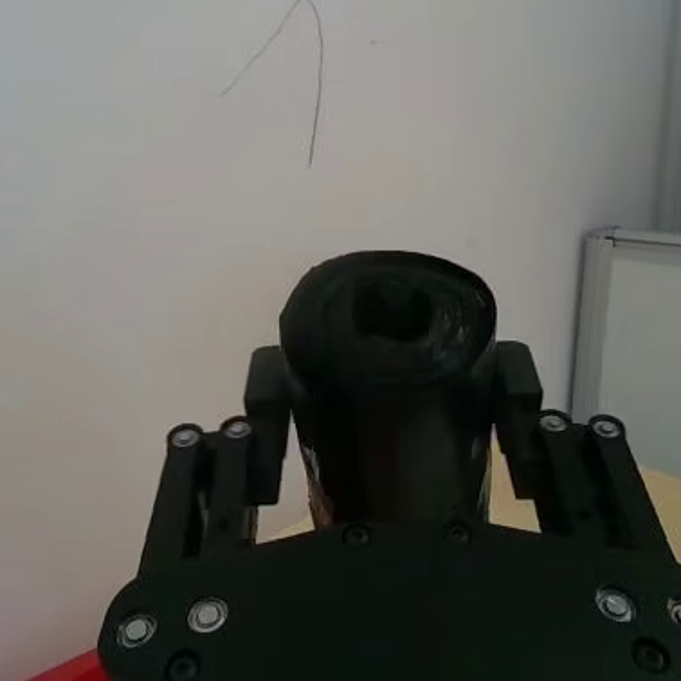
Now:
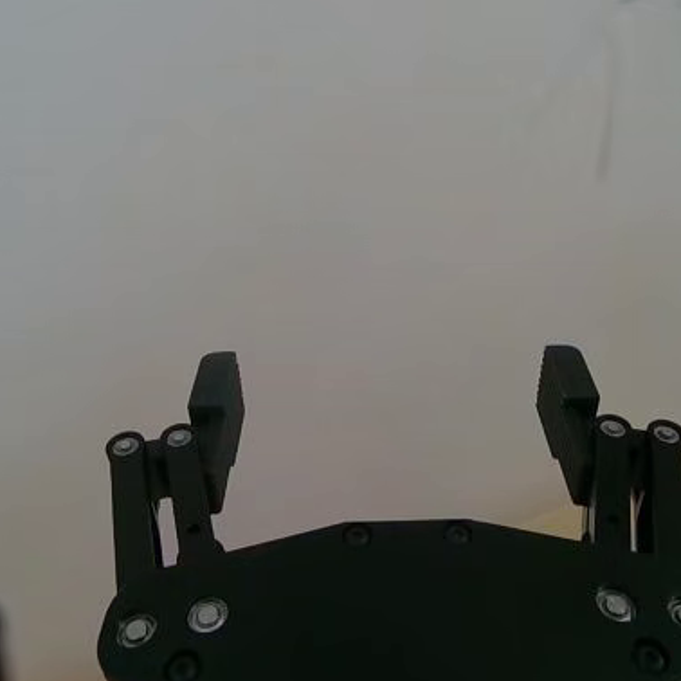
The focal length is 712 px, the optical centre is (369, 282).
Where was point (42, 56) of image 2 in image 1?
out of view
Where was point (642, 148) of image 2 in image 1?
[356, 134]
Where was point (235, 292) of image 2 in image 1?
out of view
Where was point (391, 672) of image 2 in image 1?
on the gripper
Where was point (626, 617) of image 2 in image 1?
on the gripper
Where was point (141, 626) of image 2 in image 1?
on the gripper
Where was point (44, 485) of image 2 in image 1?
out of view
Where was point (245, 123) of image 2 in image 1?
out of view
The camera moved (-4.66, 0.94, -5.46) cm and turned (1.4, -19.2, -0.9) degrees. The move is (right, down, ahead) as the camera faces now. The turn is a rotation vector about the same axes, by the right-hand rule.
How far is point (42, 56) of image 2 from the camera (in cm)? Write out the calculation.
Same point in image 1: out of view, so can't triangulate
Depth ≈ 32.2 cm
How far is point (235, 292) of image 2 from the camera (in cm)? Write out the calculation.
Same point in image 1: out of view, so can't triangulate
Depth ≈ 37.8 cm
